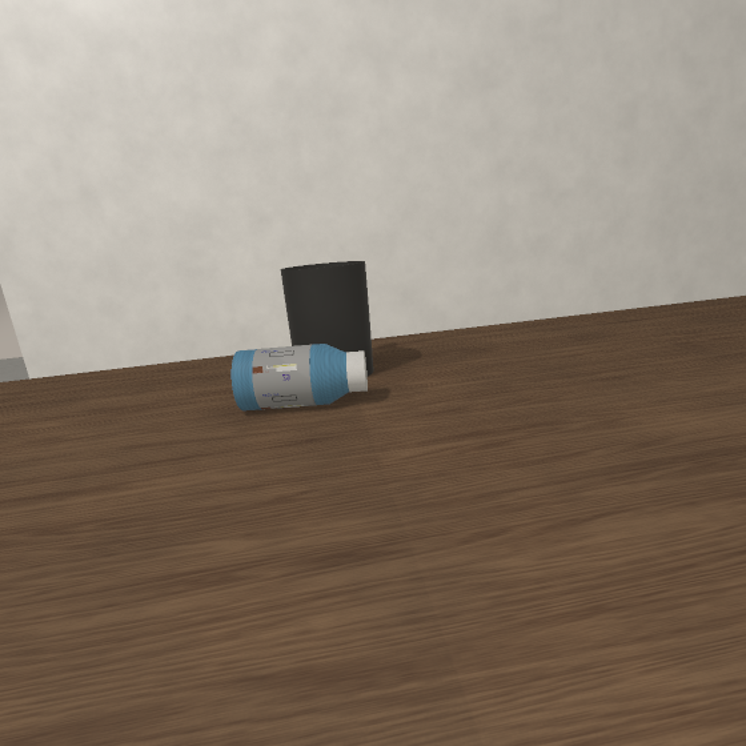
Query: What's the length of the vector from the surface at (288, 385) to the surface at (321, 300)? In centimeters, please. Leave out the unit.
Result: 8.5
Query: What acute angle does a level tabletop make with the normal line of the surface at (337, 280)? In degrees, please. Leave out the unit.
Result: 0
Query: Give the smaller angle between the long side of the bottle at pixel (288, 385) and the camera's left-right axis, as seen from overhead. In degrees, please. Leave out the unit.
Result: 1
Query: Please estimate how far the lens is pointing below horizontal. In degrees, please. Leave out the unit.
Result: 16
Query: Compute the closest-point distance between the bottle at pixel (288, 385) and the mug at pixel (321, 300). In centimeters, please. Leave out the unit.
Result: 2.0
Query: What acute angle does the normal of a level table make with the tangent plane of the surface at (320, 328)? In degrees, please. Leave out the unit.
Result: 1
